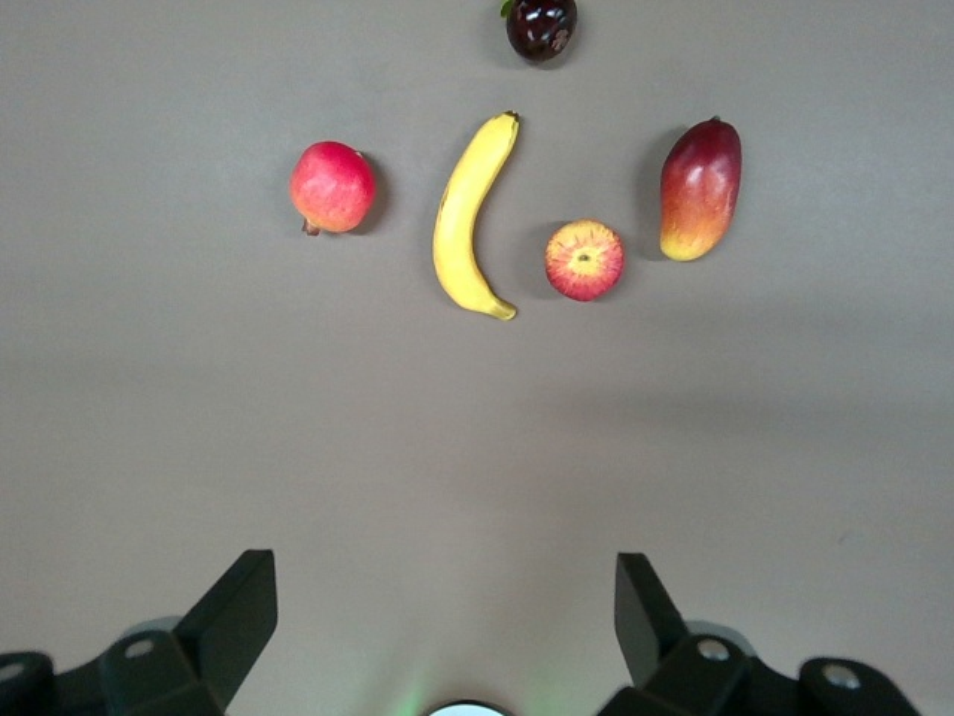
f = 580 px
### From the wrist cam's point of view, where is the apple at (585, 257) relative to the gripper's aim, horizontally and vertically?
10.0 cm to the right and 12.5 cm up

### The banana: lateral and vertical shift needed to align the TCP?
0.3 cm to the right and 20.4 cm up

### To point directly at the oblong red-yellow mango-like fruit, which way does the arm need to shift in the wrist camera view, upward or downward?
Up

